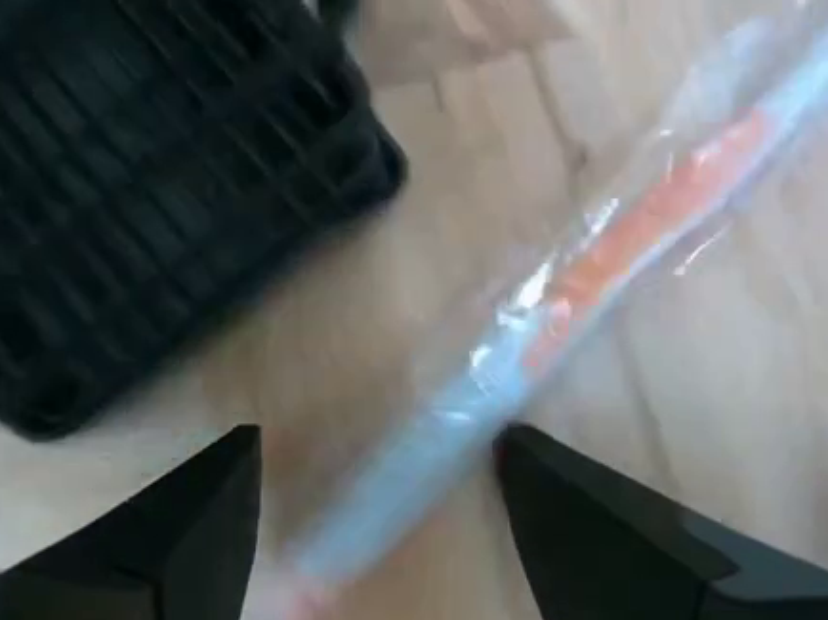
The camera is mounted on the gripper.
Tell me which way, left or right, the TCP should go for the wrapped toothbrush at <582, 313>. right
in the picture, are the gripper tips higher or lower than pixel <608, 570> higher
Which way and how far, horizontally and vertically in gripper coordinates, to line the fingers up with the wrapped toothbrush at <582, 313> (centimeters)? right 3.6 / up 2.2
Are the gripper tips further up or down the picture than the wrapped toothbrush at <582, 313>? down
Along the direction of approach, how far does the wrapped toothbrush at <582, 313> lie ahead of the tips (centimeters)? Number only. 0.9
